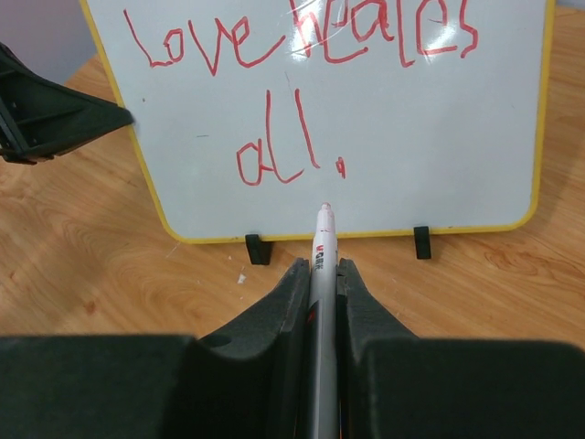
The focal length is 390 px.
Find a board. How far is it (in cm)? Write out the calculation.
Position in the image: (360, 105)
Edge pixels: (135, 121), (543, 121)
Apparent size = 543 - 135 = 408 px
Real size ≈ 34.0 cm
Distance from the camera = focal length · real size / apparent size = 390 · 34.0 / 408 = 32.5 cm
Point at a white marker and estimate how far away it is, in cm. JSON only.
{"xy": [322, 311], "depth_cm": 11.1}
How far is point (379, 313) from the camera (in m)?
0.09
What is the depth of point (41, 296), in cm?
43.8
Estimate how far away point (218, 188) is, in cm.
36.5
